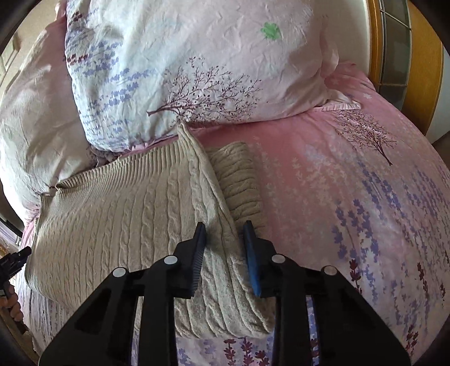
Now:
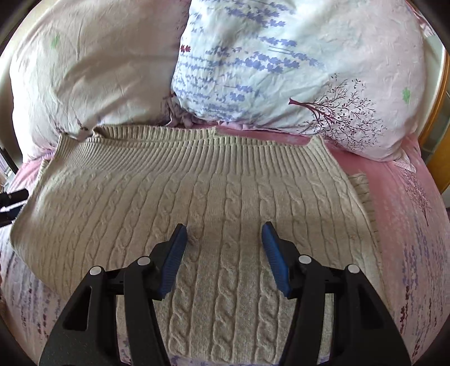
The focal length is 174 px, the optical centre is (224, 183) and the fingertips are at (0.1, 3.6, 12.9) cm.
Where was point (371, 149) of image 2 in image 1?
[260, 109]
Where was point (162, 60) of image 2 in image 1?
[75, 123]
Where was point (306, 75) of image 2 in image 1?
[146, 87]
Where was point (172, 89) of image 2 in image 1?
[88, 140]
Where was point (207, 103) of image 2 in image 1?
[107, 142]
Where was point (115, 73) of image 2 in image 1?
[51, 145]
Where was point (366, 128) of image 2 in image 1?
[232, 94]
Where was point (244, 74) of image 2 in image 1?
[112, 112]
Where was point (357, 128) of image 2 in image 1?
[221, 100]
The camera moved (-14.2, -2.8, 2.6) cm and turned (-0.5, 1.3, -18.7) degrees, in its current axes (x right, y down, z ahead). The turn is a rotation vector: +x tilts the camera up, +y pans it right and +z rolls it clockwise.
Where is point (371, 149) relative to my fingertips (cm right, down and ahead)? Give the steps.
Match in image 1: (260, 109)
Lens distortion: too large to triangulate
Depth by eye ≈ 17.9 cm
Right of the camera ≈ 21.1 cm
Down from the camera ≈ -4.8 cm
From the fingertips = (right, down, depth) − fingertips = (21.1, -4.8, 17.9) − (0.1, 3.6, 12.9) = (21.0, -8.4, 5.0) cm
Between the fingers? no
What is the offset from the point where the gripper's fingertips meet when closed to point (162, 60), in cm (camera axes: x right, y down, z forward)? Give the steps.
Match in image 1: (75, 123)
Lens distortion: too large to triangulate
Depth by eye ≈ 18.0 cm
Right of the camera ≈ -8.4 cm
Down from the camera ≈ -16.4 cm
From the fingertips = (right, down, depth) − fingertips = (-8.4, -16.4, 18.0) − (0.1, 3.6, 12.9) = (-8.5, -20.0, 5.1) cm
Between the fingers? no
